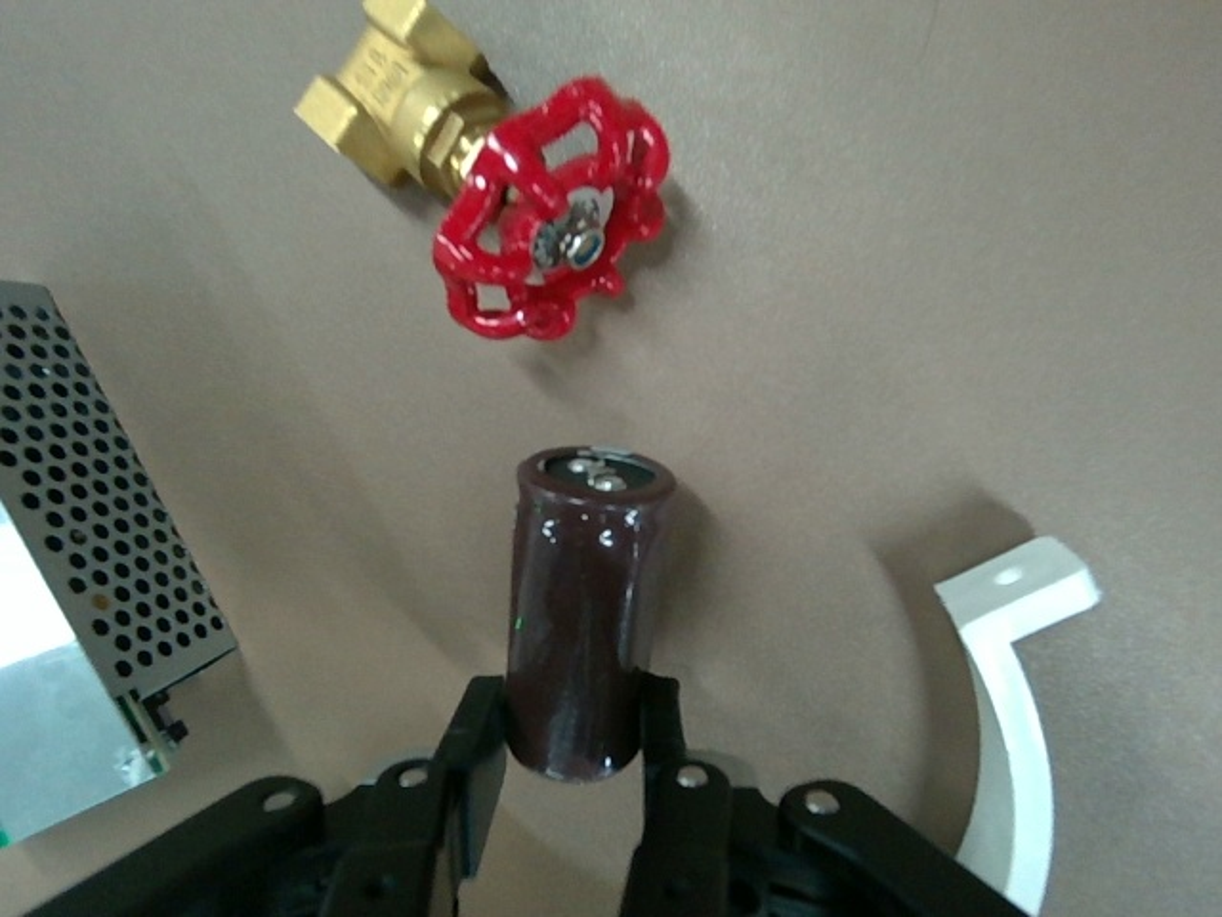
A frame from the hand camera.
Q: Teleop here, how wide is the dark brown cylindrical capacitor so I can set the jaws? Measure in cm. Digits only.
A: 2.8
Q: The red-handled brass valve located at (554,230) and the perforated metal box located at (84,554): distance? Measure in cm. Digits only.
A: 13.3
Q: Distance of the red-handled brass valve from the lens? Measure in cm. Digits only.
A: 12.9
